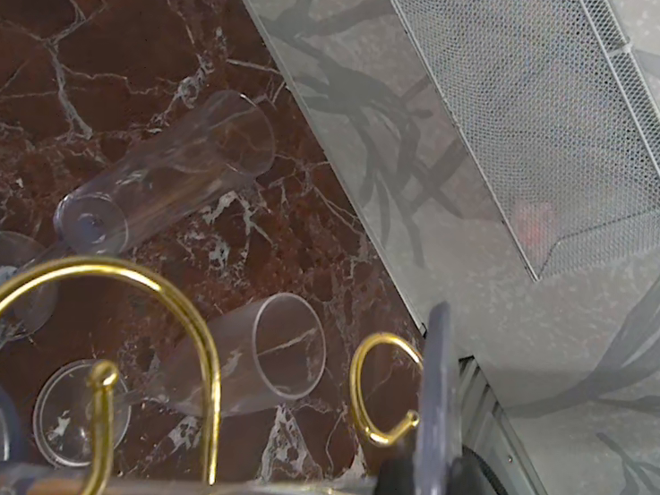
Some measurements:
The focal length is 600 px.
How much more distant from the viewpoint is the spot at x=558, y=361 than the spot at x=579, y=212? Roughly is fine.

181 mm

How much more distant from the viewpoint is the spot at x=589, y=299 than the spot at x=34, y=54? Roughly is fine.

237 mm

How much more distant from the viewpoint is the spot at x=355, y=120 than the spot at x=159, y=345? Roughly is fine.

273 mm

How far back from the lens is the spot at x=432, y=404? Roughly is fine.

75 mm

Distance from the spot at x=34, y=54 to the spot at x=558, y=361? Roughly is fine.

700 mm

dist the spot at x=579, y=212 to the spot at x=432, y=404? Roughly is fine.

634 mm

